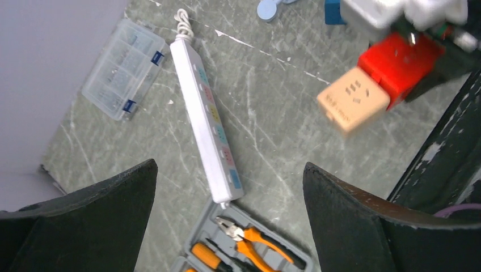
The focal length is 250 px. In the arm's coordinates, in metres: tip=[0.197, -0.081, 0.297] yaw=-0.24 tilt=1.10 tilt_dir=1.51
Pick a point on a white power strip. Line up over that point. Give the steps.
White power strip: at (212, 144)
Spot straight below the gripper: (293, 177)
Error right in the image ~ -0.114 m
Error up in the image ~ 0.050 m
Image right, in the arm's axes = (cos(yaw), sin(yaw)) = (cos(-0.24), sin(-0.24)) = (0.971, -0.238)
Image up, in the arm's axes = (-sin(yaw), cos(yaw)) = (0.238, 0.971)
Move = error right * image right + error up * image up = -0.114 * (0.971, -0.238) + 0.050 * (0.238, 0.971) = (-0.099, 0.076) m
Goal = tip + move = (0.197, -0.081) + (-0.099, 0.076) = (0.098, -0.005) m
Length of the move = sqrt((-0.099)**2 + 0.076**2) = 0.125 m
Lined up already (within 0.02 m)? 0.125 >= 0.02, so no
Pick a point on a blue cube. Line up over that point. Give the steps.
Blue cube: at (329, 16)
Spot straight below the gripper: (293, 177)
Error right in the image ~ 0.074 m
Error up in the image ~ 0.268 m
Image right, in the arm's axes = (cos(yaw), sin(yaw)) = (cos(-0.24), sin(-0.24)) = (0.971, -0.238)
Image up, in the arm's axes = (-sin(yaw), cos(yaw)) = (0.238, 0.971)
Move = error right * image right + error up * image up = 0.074 * (0.971, -0.238) + 0.268 * (0.238, 0.971) = (0.136, 0.243) m
Goal = tip + move = (0.197, -0.081) + (0.136, 0.243) = (0.333, 0.162) m
Length of the move = sqrt(0.136**2 + 0.243**2) = 0.278 m
Lined up already (within 0.02 m)? 0.278 >= 0.02, so no
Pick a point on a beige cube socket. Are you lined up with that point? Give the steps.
Beige cube socket: at (354, 99)
Spot straight below the gripper: (293, 177)
Error right in the image ~ 0.088 m
Error up in the image ~ 0.081 m
Image right, in the arm's axes = (cos(yaw), sin(yaw)) = (cos(-0.24), sin(-0.24)) = (0.971, -0.238)
Image up, in the arm's axes = (-sin(yaw), cos(yaw)) = (0.238, 0.971)
Move = error right * image right + error up * image up = 0.088 * (0.971, -0.238) + 0.081 * (0.238, 0.971) = (0.105, 0.058) m
Goal = tip + move = (0.197, -0.081) + (0.105, 0.058) = (0.302, -0.023) m
Length of the move = sqrt(0.105**2 + 0.058**2) = 0.120 m
Lined up (within 0.02 m)? 0.120 >= 0.02, so no
